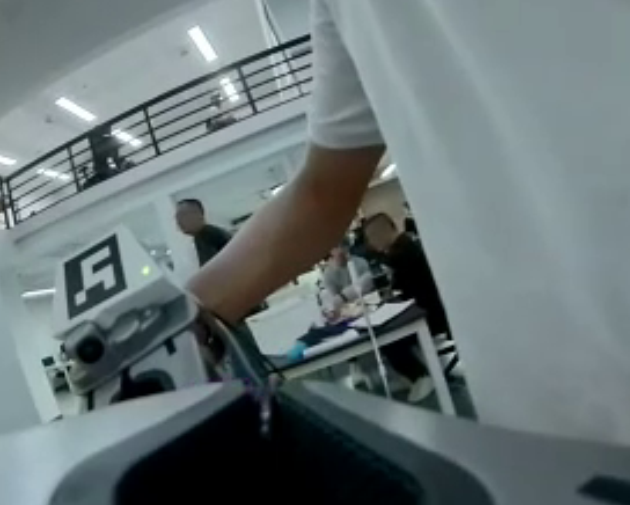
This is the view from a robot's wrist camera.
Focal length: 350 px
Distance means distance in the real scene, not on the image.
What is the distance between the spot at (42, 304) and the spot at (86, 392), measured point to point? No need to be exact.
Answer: 7.4 m.
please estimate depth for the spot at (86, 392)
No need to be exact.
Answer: 0.2 m.
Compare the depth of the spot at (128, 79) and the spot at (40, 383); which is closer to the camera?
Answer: The spot at (40, 383).
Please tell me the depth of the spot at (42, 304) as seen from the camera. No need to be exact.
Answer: 5.5 m.
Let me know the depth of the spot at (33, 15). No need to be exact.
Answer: 3.2 m.
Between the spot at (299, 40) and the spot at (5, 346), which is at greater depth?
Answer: The spot at (299, 40).
